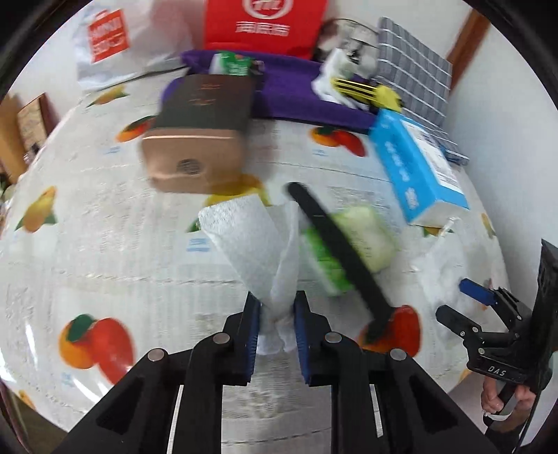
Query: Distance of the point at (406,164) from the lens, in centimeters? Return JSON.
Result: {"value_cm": 20.4}
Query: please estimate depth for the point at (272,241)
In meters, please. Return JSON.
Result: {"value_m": 0.116}
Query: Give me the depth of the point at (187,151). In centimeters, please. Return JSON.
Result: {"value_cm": 13.3}
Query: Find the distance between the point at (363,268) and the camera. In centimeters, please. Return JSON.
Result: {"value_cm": 14.9}
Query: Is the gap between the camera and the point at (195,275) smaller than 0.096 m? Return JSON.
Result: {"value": false}
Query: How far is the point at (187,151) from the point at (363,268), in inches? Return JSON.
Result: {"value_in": 6.0}
